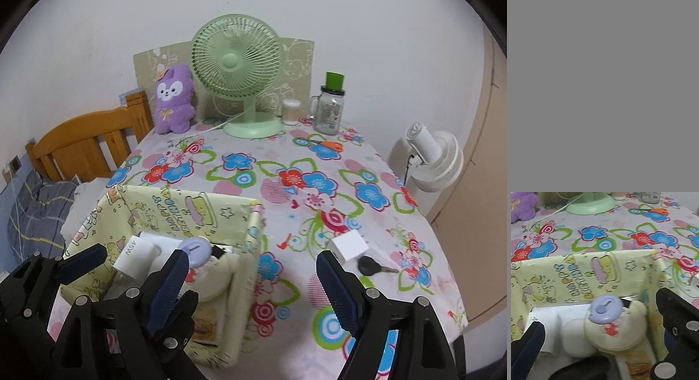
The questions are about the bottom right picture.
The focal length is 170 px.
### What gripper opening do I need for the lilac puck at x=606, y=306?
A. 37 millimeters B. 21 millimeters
A

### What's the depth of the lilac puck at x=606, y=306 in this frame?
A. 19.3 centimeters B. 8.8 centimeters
A

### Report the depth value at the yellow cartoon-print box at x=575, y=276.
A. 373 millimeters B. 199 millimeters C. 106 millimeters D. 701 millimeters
B

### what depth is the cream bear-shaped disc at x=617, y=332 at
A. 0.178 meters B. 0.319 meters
A

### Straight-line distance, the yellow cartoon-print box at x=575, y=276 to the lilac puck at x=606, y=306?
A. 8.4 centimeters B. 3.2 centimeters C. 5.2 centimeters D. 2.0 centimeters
C

